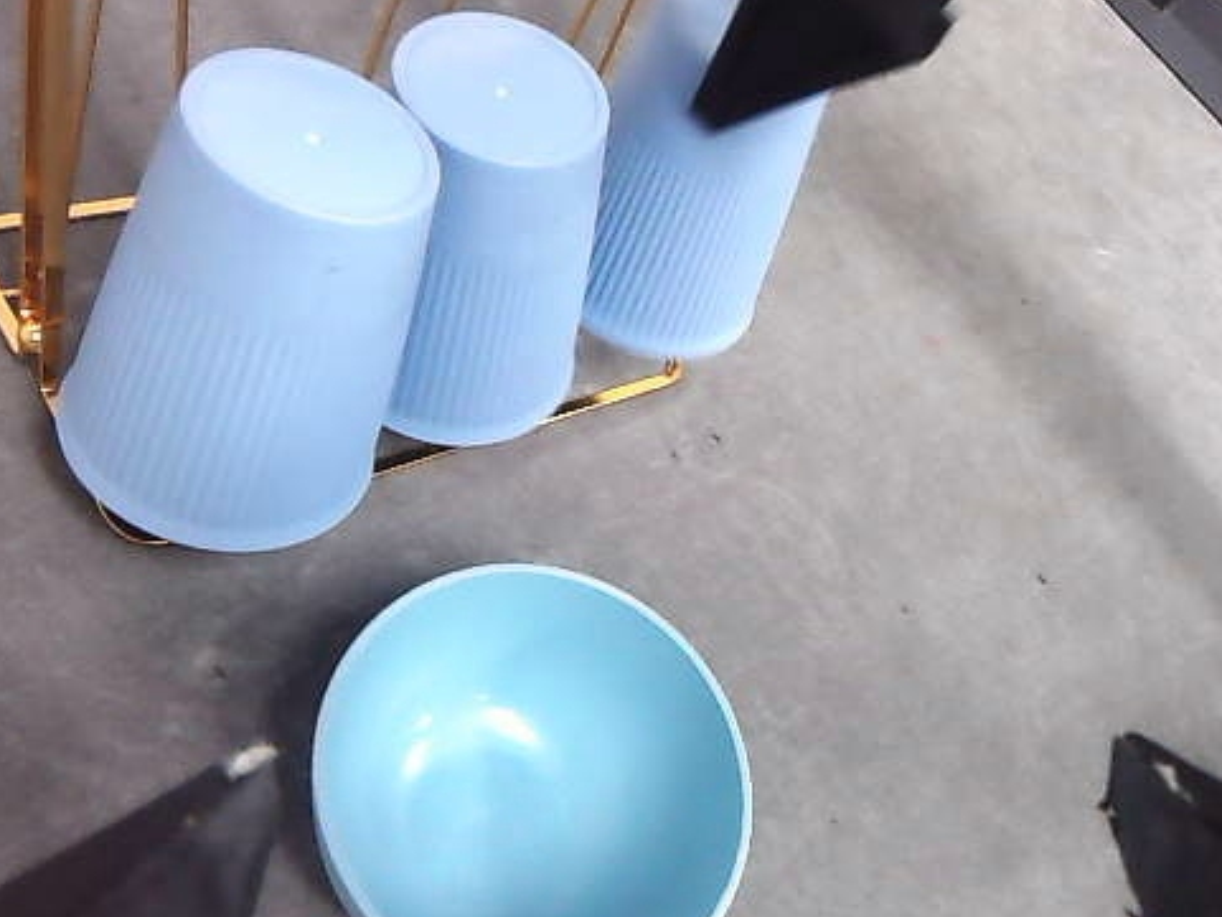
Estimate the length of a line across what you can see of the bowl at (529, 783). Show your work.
Real size ≈ 12.0 cm
Edge pixels: (311, 789), (750, 789)
Size in the image = 750 − 311 = 439 px
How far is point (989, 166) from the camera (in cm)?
70.3
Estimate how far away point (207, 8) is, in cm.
48.2
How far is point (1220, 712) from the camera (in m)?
0.524
